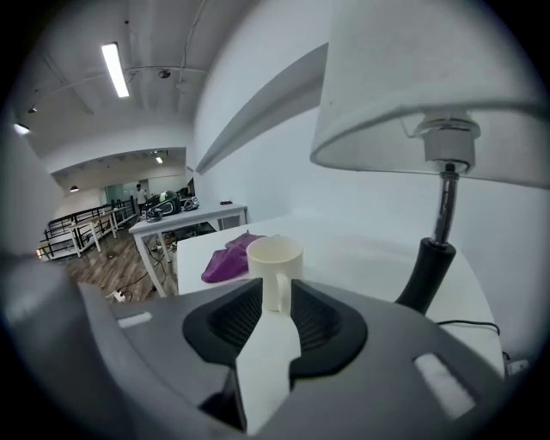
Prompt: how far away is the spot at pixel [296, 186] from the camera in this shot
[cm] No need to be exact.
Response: Approximately 68 cm.

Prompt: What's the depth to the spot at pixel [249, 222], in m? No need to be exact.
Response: Around 1.18 m.

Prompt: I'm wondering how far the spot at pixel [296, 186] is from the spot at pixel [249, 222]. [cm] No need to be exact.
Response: It's about 65 cm.

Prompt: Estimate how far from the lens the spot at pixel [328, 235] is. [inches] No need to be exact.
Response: Depth: 17 in.

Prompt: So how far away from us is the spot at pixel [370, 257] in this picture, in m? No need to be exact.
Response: It's about 0.27 m away.

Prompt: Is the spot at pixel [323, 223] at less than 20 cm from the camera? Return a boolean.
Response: False

